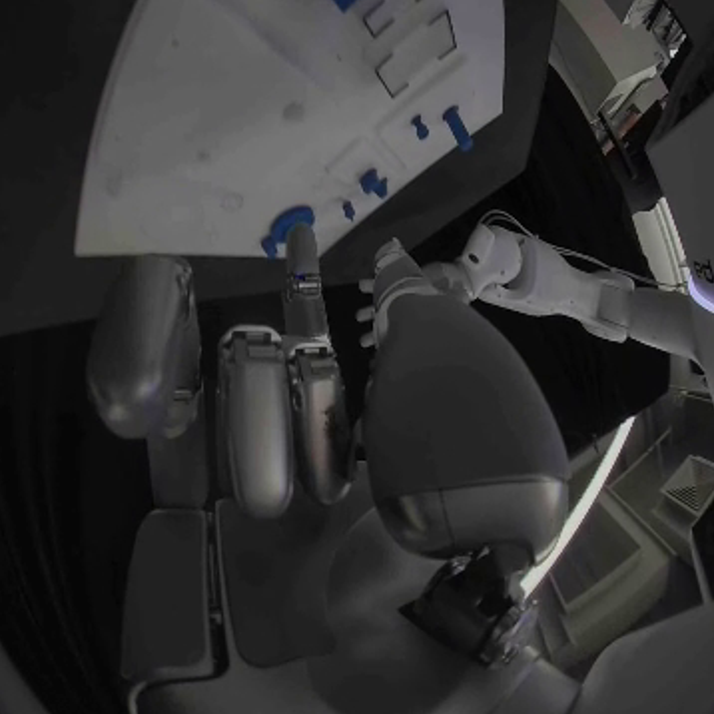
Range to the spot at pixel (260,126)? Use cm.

I'd estimate 15.9 cm.

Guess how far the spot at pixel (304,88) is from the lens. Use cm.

Roughly 14.9 cm from the viewpoint.

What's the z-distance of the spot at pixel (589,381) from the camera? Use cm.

108.5 cm from the camera.

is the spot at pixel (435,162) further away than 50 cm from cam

No.

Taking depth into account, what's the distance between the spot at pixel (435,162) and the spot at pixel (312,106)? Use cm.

It comes to 25.3 cm.

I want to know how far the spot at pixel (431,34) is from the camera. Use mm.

Roughly 132 mm.

